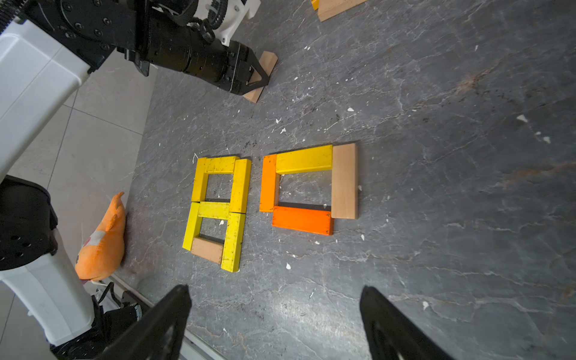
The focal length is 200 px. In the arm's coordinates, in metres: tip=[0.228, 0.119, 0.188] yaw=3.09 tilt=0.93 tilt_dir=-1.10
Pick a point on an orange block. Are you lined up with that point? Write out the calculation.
Orange block: at (307, 220)
Going straight down, the gripper lands at: (363, 267)
Offset right in the image ≈ -0.064 m
Offset up in the image ≈ 0.053 m
Image right, in the arm's axes = (cos(yaw), sin(yaw)) = (cos(3.09), sin(3.09)) = (-0.999, 0.052)
Image up, in the arm's axes = (-sin(yaw), cos(yaw)) = (-0.052, -0.999)
Move = offset right · image right + offset up · image up = -0.064 · (-0.999, 0.052) + 0.053 · (-0.052, -0.999) = (0.061, -0.056) m
Target = tip + move = (0.228, 0.119) + (0.061, -0.056) = (0.289, 0.063) m
Length of the move = √(0.061² + (-0.056)²) = 0.083 m
Lined up (within 0.02 m)? 0.083 ≥ 0.02, so no
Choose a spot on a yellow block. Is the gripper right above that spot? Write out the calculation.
Yellow block: at (307, 160)
Going straight down, the gripper lands at: (363, 267)
Offset right in the image ≈ -0.059 m
Offset up in the image ≈ 0.133 m
Image right, in the arm's axes = (cos(yaw), sin(yaw)) = (cos(3.09), sin(3.09)) = (-0.999, 0.052)
Image up, in the arm's axes = (-sin(yaw), cos(yaw)) = (-0.052, -0.999)
Move = offset right · image right + offset up · image up = -0.059 · (-0.999, 0.052) + 0.133 · (-0.052, -0.999) = (0.052, -0.136) m
Target = tip + move = (0.228, 0.119) + (0.052, -0.136) = (0.280, -0.017) m
Length of the move = √(0.052² + (-0.136)²) = 0.146 m
Lined up (within 0.02 m)? 0.146 ≥ 0.02, so no
